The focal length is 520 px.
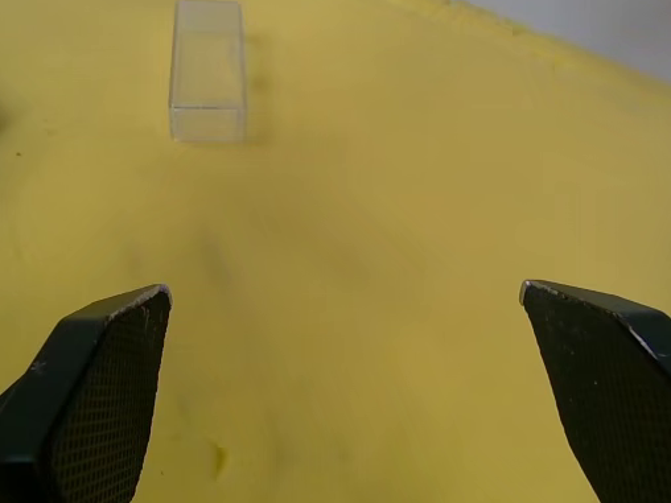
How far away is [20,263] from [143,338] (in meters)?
0.138

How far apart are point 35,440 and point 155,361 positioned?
3.7cm

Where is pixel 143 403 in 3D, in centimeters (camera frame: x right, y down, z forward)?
(-3.2, 2.5, 8.4)

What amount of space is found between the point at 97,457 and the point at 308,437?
11.3cm

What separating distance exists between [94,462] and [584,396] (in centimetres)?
7.3

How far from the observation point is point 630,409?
0.240 ft

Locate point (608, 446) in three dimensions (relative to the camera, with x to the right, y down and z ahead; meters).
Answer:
(0.040, 0.029, 0.078)

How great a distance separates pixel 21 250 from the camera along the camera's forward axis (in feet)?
0.637

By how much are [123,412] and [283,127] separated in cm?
20.7

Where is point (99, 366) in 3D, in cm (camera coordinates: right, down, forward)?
(-3.1, 1.5, 6.6)

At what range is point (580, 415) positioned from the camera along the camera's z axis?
86 millimetres

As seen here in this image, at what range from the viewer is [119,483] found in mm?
71

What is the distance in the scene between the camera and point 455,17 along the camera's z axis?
37.6 centimetres

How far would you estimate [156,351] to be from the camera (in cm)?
9.3

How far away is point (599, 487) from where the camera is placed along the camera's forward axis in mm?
81

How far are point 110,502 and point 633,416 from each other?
0.072 meters

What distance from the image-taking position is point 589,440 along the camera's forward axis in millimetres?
84

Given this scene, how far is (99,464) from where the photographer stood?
0.214 ft
